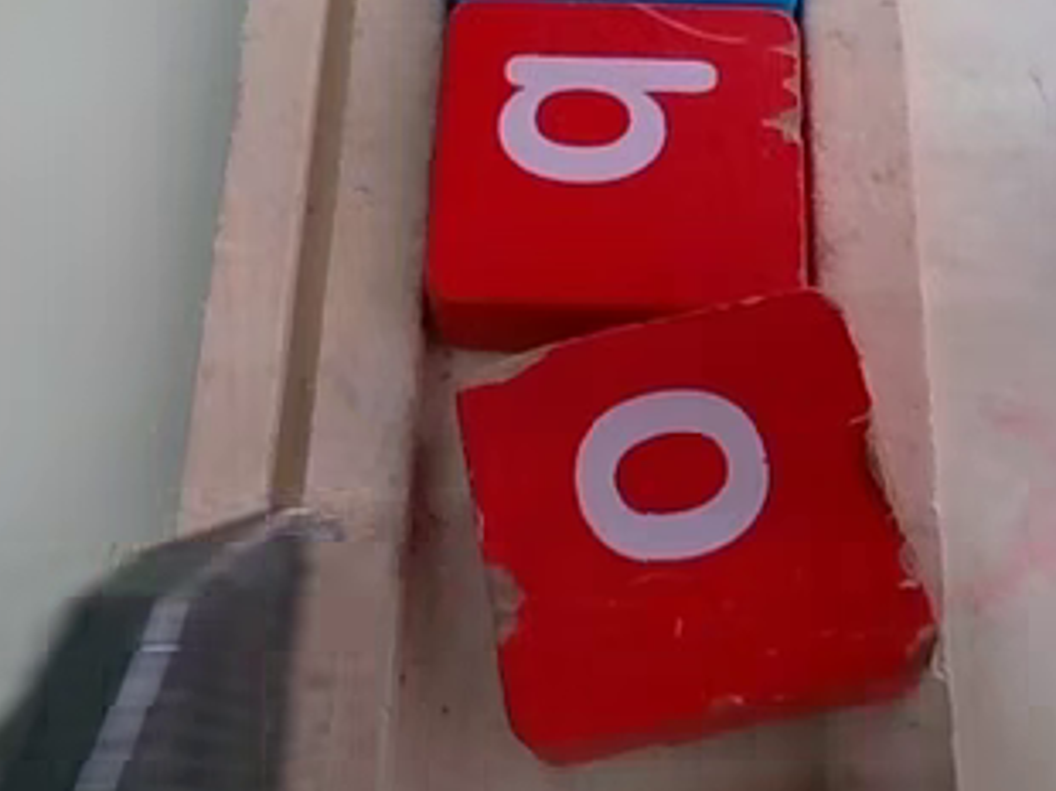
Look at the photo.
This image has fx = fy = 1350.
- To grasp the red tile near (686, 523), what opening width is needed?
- Around 1.2 inches
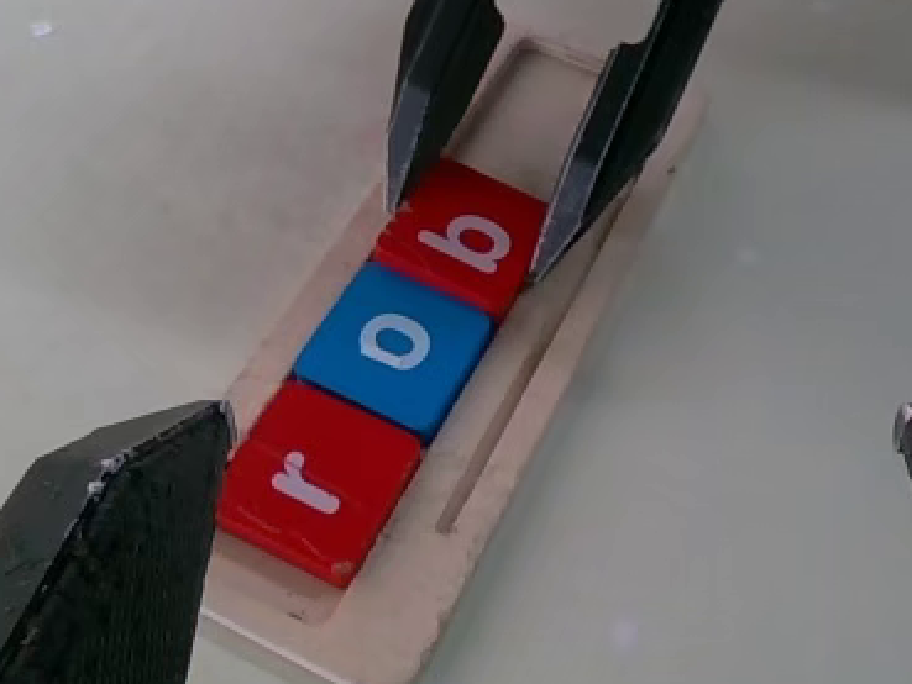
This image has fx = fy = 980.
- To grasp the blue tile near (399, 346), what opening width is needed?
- Around 1.3 inches
